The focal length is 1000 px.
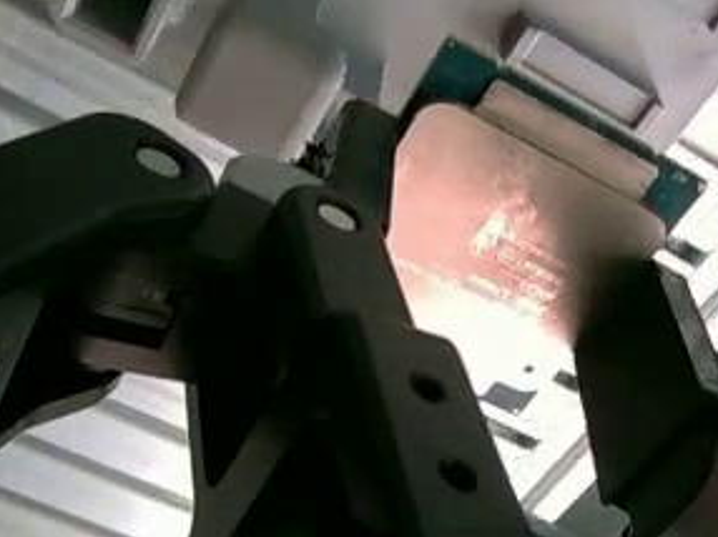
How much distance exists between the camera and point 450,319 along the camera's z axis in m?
0.154

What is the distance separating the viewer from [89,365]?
4.16 inches

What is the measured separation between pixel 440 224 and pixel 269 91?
0.263 ft

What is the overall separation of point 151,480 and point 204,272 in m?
0.400

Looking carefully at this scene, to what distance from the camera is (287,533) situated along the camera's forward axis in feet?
0.245

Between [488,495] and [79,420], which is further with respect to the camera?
[79,420]

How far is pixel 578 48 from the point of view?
13.61 inches

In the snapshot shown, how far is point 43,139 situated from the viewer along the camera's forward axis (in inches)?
3.96

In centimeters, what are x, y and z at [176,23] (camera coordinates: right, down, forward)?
(-6.2, -8.4, 35.1)

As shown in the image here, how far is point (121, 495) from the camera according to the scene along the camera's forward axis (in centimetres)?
48.9

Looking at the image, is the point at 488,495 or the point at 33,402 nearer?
the point at 488,495

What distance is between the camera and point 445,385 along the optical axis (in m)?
0.086

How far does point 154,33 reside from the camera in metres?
0.315

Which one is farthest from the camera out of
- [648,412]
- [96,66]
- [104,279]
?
[96,66]

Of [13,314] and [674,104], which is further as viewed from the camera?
[674,104]

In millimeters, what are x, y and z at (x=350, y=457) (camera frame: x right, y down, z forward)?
(-1, 15, 80)

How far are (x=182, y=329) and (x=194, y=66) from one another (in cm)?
11.8

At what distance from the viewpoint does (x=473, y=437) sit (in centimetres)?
8.1

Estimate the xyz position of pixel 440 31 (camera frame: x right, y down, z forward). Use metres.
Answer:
(0.029, -0.082, 0.348)

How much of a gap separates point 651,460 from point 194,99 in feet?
0.424

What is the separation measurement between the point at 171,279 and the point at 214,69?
0.377 feet

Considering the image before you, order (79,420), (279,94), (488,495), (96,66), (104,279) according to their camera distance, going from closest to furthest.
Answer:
(488,495) → (104,279) → (279,94) → (96,66) → (79,420)

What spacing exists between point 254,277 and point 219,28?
114 millimetres
